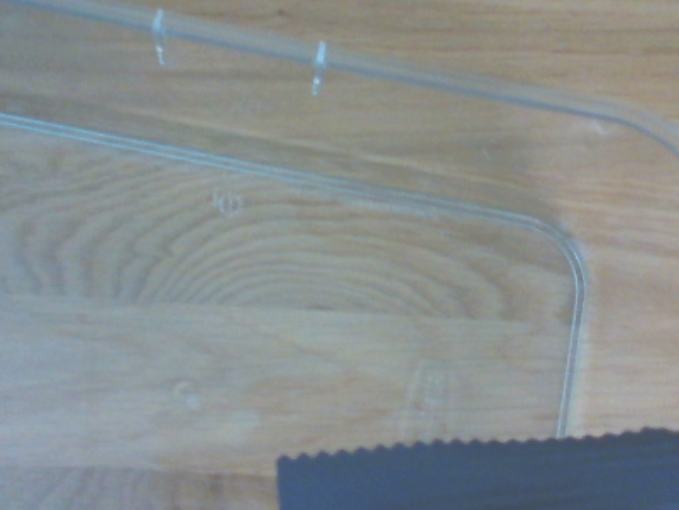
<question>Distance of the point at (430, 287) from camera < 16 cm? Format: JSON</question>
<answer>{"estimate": false}</answer>
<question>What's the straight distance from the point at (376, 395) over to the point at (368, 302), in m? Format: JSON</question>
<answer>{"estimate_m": 0.029}</answer>
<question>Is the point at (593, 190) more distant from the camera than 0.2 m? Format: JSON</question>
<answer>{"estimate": true}</answer>
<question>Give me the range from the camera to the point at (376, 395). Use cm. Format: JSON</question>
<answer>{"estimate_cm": 31.8}</answer>
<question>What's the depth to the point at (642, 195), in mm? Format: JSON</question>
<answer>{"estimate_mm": 332}</answer>
